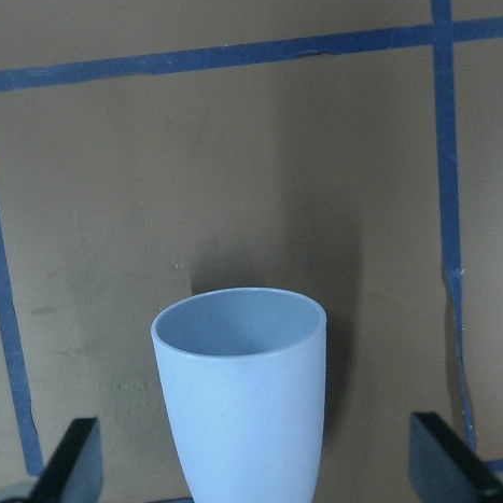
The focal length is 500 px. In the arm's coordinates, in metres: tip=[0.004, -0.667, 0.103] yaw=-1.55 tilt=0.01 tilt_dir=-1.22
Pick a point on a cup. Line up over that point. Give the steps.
Cup: pixel (229, 371)
Going straight down, the gripper lands at: (244, 385)
Error right in the picture ≈ -0.006 m
Error up in the picture ≈ 0.006 m
Picture right, in the arm's axes = (cos(yaw), sin(yaw)) = (cos(-1.55), sin(-1.55)) = (0.021, -1.000)
Picture up, in the arm's axes = (-sin(yaw), cos(yaw)) = (1.000, 0.021)
Move = error right × picture right + error up × picture up = -0.006 × (0.021, -1.000) + 0.006 × (1.000, 0.021) = (0.006, 0.006) m
Target = tip + move = (0.004, -0.667) + (0.006, 0.006) = (0.010, -0.661) m
Length of the move = √(0.006² + 0.006²) = 0.008 m
Lined up to begin with (within 0.02 m)? 0.008 < 0.02, so yes
